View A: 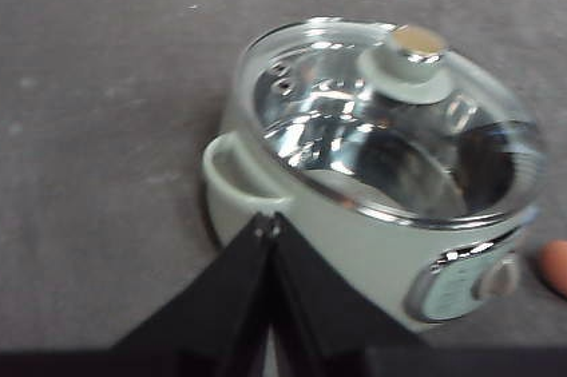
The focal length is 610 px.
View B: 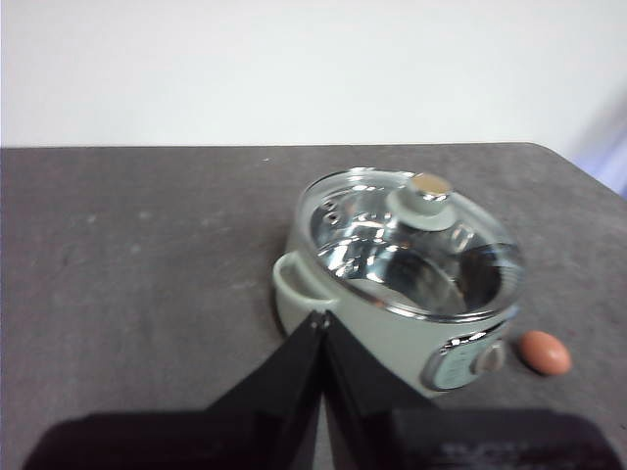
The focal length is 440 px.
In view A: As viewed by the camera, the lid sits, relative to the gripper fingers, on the right.
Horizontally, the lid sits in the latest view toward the right.
